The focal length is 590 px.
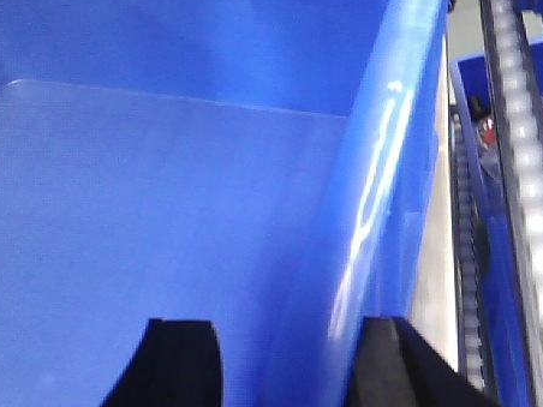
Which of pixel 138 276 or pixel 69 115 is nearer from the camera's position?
pixel 138 276

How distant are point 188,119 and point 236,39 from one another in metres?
0.065

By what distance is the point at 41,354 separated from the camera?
29.1 cm

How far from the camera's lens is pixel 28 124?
389 millimetres

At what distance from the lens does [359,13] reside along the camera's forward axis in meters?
0.282

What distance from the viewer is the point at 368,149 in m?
0.119

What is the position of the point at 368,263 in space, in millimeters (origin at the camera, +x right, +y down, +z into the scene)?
(18, 11, 110)

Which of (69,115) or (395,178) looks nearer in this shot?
(395,178)

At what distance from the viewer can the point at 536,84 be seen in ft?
1.856

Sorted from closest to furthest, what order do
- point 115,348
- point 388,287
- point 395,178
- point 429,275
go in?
point 395,178 < point 388,287 < point 115,348 < point 429,275

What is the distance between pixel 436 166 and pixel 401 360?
31.0cm

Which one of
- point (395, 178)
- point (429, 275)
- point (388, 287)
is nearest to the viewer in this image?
point (395, 178)

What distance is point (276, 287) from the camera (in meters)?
0.304

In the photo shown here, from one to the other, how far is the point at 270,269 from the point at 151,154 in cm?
11.0

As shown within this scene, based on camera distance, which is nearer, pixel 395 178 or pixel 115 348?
pixel 395 178

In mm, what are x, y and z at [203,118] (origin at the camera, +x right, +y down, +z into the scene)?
(-42, -53, 366)

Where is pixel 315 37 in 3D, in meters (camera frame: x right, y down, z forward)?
(0.023, -0.087, 0.310)

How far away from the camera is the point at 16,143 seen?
1.251 ft

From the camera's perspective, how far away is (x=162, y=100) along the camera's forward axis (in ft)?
1.252

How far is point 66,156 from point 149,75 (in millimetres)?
72

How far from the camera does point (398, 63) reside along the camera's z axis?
0.440 ft

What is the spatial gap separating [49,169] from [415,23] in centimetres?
28.1

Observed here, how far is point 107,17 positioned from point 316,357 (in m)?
0.290
